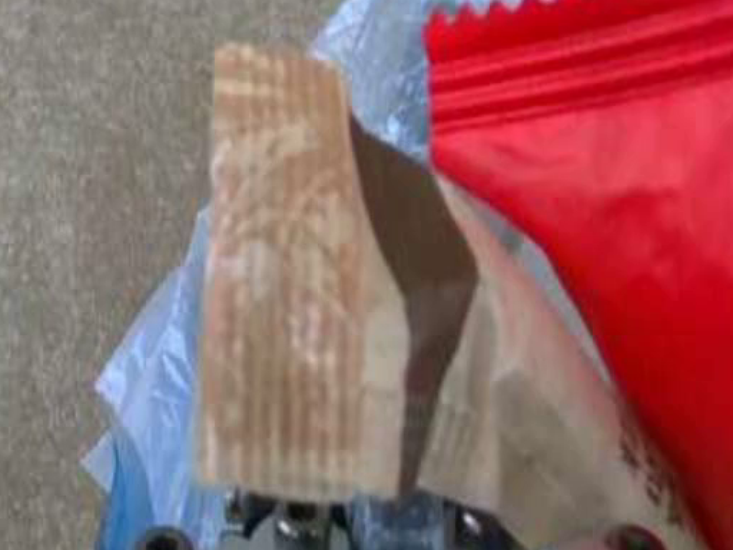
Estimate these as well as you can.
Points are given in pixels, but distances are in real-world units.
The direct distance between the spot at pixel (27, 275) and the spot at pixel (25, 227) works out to 1.0 inches.
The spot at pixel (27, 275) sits 15.1 inches from the camera.
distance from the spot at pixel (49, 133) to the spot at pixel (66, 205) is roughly 1.6 inches
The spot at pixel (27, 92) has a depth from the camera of 16.8 inches.
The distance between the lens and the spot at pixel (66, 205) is 16.0 inches.
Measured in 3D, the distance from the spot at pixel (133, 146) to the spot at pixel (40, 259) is 3.2 inches.
